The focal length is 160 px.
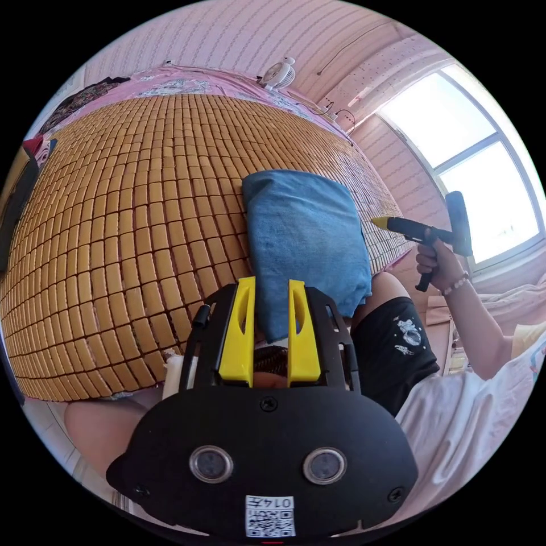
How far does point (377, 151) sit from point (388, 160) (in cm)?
16.3

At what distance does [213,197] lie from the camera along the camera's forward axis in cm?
25.5

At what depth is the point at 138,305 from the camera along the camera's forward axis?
6.45 inches

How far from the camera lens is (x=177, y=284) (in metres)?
0.197

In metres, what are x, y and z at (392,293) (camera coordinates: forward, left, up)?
(0.388, -0.339, -0.043)

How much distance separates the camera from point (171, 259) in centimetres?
19.9

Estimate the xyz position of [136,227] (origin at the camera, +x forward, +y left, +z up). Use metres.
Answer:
(0.181, 0.209, 0.078)

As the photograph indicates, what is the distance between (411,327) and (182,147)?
26.95 inches

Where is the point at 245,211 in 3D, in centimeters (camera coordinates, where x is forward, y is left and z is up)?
(27.8, 5.4, 12.3)

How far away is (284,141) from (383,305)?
1.977 feet

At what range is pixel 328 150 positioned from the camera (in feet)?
1.911

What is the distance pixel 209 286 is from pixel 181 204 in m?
0.148

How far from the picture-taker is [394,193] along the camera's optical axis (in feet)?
4.114

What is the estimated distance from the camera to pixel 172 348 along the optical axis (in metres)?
0.173

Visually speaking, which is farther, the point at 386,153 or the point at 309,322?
the point at 386,153

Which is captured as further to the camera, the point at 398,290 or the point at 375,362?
the point at 398,290

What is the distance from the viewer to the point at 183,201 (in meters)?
0.226

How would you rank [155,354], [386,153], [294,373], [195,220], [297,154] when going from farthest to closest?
1. [386,153]
2. [297,154]
3. [195,220]
4. [155,354]
5. [294,373]

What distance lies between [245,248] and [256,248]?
0.046 metres

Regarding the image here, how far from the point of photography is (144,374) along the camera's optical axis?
14.4 cm

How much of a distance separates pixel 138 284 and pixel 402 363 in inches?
19.04

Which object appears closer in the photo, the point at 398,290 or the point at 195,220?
the point at 195,220

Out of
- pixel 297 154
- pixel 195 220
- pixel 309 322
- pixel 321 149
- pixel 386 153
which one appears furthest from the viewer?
pixel 386 153
